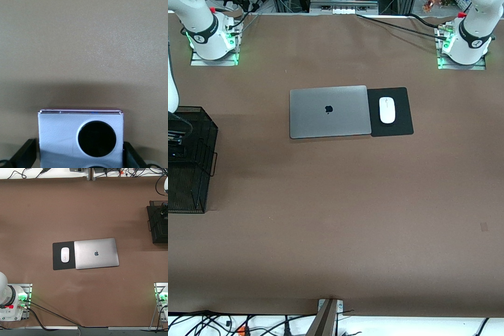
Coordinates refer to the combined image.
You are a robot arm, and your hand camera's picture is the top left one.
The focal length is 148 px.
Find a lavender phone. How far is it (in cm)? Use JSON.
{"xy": [81, 142], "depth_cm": 12.4}
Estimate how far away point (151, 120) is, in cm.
13.3
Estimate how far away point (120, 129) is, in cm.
12.1
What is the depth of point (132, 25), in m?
0.127
